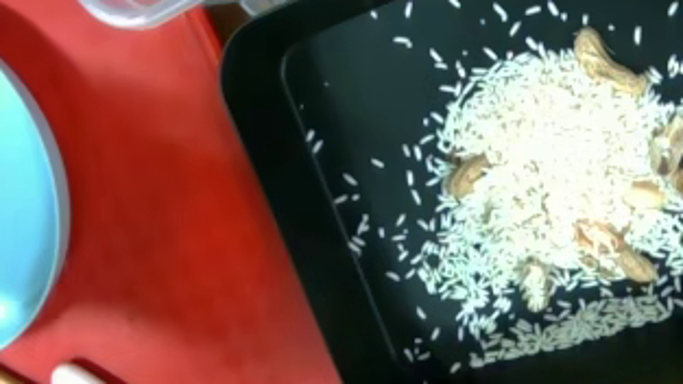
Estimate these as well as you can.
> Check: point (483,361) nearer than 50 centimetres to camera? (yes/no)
yes
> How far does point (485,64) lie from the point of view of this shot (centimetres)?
around 28.5 centimetres
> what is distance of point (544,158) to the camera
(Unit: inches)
around 11.0 inches
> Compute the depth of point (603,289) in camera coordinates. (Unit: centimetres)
around 29.2 centimetres
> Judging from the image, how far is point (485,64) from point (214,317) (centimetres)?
around 17.9 centimetres
